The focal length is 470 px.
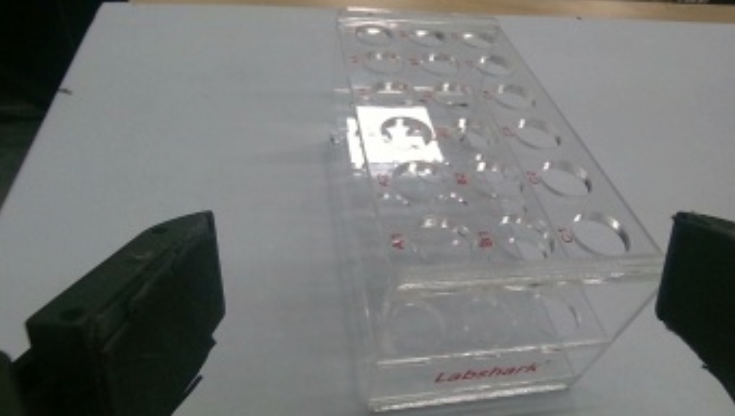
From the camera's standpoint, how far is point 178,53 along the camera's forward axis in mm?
321

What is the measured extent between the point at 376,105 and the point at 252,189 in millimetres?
92

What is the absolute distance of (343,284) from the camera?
199 millimetres

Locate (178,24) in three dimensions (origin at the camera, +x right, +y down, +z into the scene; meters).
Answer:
(-0.136, -0.132, 0.350)

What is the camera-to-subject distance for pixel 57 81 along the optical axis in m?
1.263

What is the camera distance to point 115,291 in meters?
0.063

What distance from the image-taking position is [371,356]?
146mm

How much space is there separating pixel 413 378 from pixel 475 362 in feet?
0.069

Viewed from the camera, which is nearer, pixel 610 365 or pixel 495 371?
pixel 495 371

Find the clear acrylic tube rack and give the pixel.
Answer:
(473, 211)

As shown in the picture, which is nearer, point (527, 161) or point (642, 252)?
point (642, 252)

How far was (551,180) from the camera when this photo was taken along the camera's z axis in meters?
0.150

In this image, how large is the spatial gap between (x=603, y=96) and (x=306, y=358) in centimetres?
28.7

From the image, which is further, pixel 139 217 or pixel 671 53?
pixel 671 53

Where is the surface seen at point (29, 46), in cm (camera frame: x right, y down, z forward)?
(-81.7, -39.0, 118.6)

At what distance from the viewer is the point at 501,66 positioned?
205 mm

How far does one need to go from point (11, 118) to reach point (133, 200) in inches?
55.04

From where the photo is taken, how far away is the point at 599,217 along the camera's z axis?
0.457 ft
